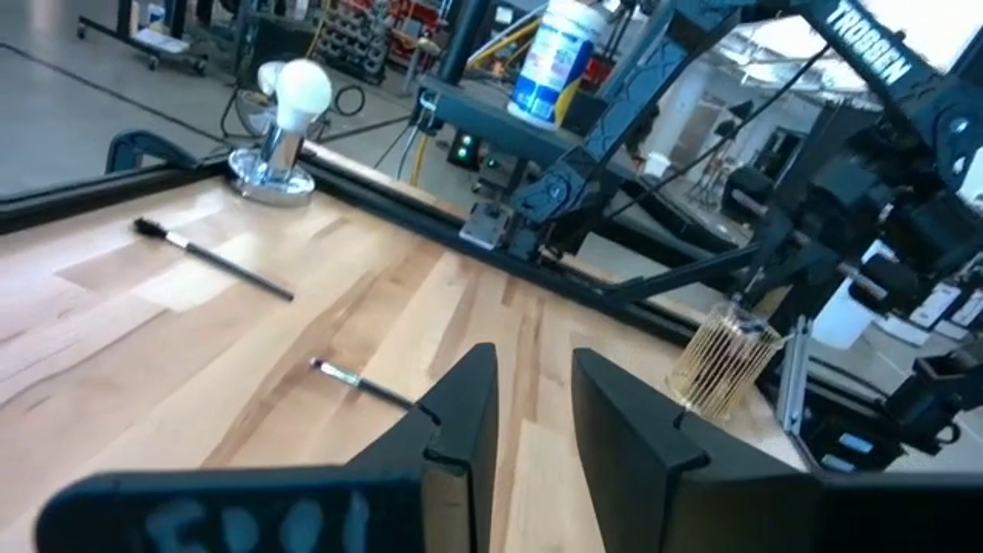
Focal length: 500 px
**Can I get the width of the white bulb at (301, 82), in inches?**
2.2

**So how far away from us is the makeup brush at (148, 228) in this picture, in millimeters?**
422

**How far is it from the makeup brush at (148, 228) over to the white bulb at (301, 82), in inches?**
8.5

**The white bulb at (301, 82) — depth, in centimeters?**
52.6

